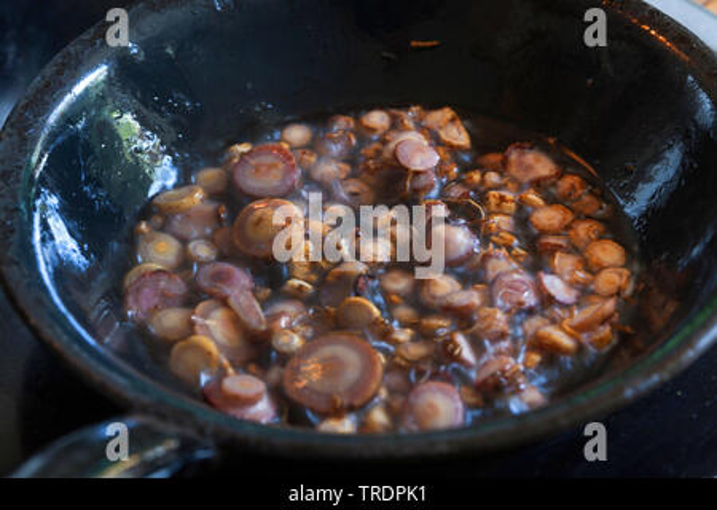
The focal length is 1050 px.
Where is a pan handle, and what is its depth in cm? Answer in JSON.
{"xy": [117, 455], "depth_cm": 27.6}
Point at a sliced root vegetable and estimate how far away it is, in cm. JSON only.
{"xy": [333, 373], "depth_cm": 33.5}
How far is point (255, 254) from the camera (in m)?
0.389
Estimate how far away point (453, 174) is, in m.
0.433
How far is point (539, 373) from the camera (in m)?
0.357
